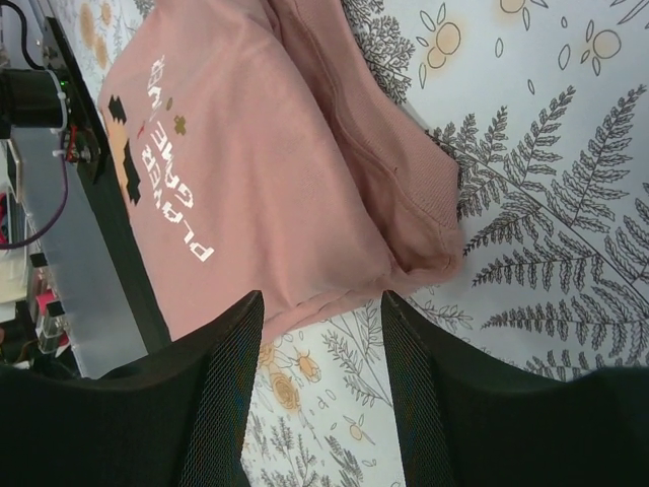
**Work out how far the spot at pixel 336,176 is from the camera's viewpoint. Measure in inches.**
6.1 in

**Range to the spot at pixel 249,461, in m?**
0.336 m

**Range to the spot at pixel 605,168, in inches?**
4.8 in

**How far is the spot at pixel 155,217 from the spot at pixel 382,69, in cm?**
15.3 cm

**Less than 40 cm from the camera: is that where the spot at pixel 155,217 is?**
yes

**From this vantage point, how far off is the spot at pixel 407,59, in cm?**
16.2 cm

